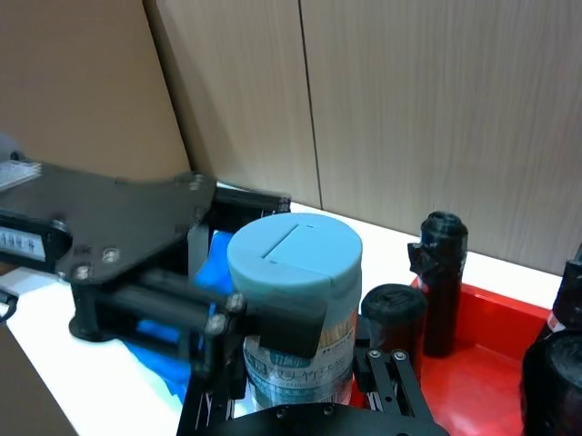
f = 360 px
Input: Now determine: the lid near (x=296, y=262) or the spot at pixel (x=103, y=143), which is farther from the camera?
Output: Between the lid near (x=296, y=262) and the spot at pixel (x=103, y=143), the greater distance from the camera belongs to the spot at pixel (x=103, y=143).
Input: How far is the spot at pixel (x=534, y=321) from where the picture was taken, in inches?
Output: The z-distance from the camera to the spot at pixel (x=534, y=321) is 13.2 in.
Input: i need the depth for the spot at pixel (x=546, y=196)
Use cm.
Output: Measured from the camera, the spot at pixel (x=546, y=196) is 43.9 cm away.
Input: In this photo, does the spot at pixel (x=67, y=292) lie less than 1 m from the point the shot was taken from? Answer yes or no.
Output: Yes
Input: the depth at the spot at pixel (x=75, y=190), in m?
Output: The depth of the spot at pixel (x=75, y=190) is 0.145 m.
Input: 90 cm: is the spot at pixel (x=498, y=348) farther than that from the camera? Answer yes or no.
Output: No
